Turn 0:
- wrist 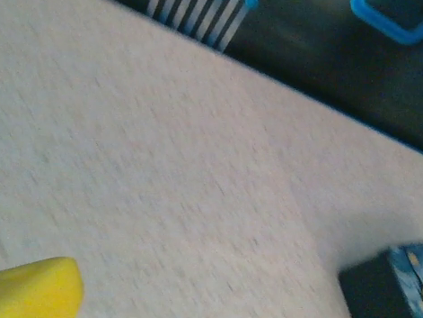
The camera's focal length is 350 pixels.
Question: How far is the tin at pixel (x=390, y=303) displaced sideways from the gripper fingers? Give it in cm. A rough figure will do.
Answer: Roughly 14 cm right for the tin at pixel (x=390, y=303).

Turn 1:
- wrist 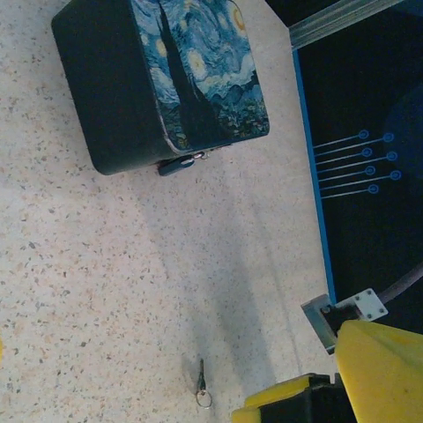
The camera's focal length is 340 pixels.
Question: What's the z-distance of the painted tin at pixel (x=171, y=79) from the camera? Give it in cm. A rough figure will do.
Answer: 22 cm from the camera.

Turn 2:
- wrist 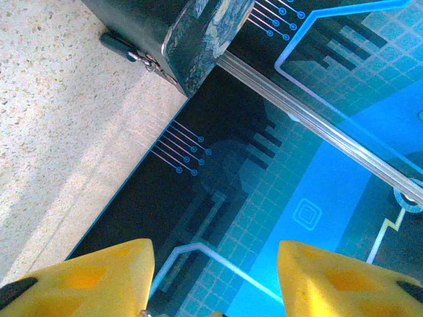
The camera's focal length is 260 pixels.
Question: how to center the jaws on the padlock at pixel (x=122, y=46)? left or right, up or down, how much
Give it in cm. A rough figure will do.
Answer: Approximately 8 cm left and 6 cm up.

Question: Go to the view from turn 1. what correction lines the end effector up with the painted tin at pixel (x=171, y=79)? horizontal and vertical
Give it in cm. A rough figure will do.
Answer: Shift 0 cm right and 5 cm up.

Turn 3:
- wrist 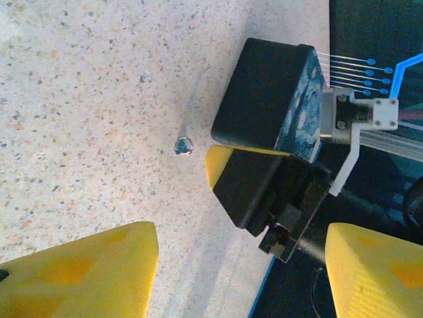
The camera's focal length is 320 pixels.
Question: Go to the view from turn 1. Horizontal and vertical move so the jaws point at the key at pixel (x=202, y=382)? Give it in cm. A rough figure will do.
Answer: Needs 3 cm right and 21 cm down to point at the key at pixel (x=202, y=382).

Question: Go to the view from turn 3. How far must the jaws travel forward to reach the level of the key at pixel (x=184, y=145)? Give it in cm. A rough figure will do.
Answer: Approximately 20 cm.

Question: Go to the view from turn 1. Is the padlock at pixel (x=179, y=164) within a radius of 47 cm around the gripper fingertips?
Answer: yes

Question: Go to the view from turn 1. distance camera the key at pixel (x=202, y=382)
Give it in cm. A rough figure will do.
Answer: It's 31 cm away.

